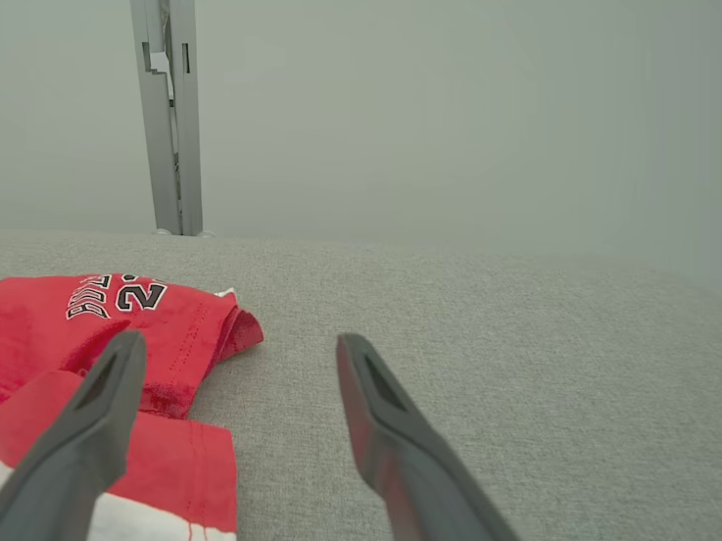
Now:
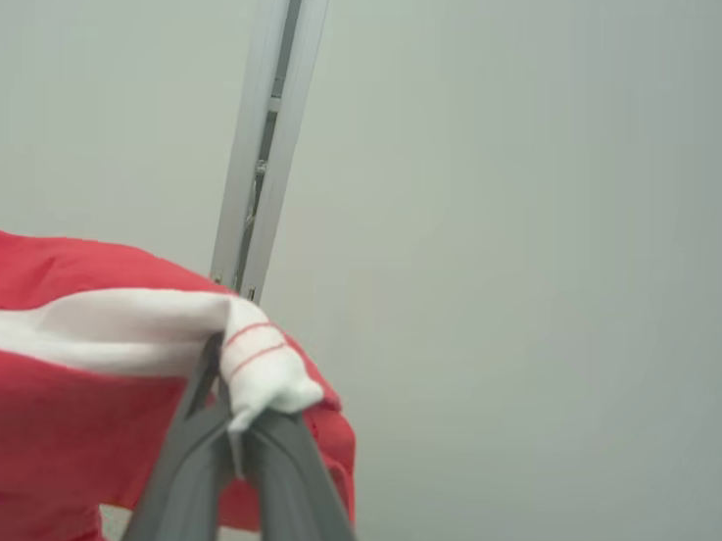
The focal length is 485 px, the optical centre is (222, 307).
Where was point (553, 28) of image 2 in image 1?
out of view
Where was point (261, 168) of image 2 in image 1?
out of view
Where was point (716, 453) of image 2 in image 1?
[671, 106]
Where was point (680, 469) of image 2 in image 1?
[638, 133]
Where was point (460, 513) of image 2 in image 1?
[438, 234]
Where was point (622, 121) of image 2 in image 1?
out of view
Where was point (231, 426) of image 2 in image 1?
moved
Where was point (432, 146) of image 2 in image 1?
out of view
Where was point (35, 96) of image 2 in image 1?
out of view
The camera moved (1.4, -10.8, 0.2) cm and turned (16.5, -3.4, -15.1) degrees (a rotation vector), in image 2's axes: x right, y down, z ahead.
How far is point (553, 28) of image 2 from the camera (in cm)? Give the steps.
Same point in image 1: out of view, so can't triangulate
Depth by eye ~ 53.3 cm
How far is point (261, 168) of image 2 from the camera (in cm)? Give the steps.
Same point in image 1: out of view, so can't triangulate
Depth by eye ~ 66.1 cm
